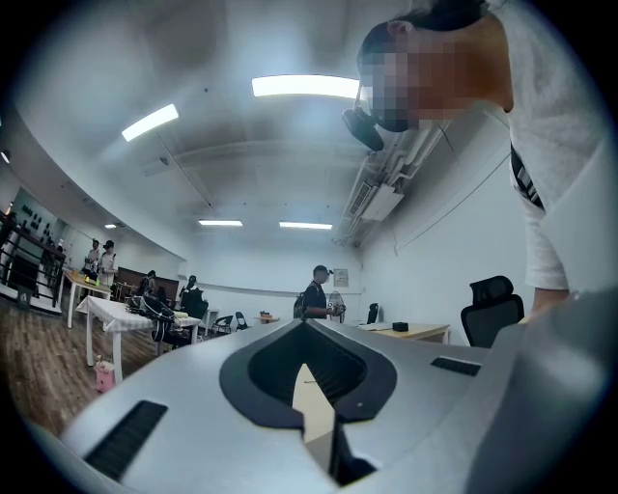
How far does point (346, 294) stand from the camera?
4.25 meters

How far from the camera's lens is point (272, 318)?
3554mm

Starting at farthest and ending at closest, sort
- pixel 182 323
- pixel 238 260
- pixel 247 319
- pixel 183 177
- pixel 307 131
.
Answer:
pixel 238 260 > pixel 247 319 > pixel 183 177 > pixel 307 131 > pixel 182 323

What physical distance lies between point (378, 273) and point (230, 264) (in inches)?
172.12

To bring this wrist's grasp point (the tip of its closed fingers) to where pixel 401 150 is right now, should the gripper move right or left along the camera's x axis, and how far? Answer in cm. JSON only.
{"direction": "right", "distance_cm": 135.2}

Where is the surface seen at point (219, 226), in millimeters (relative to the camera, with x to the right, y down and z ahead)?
(-2867, -681, 4371)

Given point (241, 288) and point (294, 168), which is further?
point (241, 288)

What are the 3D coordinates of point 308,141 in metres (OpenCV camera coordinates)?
(0.037, -1.713, 2.047)

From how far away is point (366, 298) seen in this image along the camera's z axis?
12.900ft

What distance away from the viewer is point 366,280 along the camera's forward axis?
405.8cm

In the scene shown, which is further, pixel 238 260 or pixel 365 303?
pixel 238 260

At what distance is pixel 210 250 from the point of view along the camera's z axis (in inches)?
174.73

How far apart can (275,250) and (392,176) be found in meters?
3.74

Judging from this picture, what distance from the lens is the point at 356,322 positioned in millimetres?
3977

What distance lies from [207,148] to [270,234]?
3075 mm

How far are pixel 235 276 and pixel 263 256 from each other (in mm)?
1099

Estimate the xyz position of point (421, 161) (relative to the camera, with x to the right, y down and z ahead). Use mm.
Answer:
(1531, -1135, 1461)

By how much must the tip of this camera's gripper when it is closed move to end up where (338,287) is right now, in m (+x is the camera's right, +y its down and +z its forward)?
(0.984, 1.195, 4.214)

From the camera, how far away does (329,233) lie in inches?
180.37

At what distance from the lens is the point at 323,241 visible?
4784mm

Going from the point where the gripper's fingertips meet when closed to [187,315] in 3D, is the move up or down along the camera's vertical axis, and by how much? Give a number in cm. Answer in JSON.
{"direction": "down", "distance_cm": 87.4}

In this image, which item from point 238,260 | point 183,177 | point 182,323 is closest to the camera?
point 182,323

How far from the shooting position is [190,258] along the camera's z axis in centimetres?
427.9

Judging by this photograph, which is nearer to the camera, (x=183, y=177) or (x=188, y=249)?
(x=183, y=177)

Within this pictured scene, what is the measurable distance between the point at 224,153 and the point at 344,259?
424.7cm

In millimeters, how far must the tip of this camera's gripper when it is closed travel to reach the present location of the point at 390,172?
2595

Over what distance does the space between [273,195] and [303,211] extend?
36.20 inches
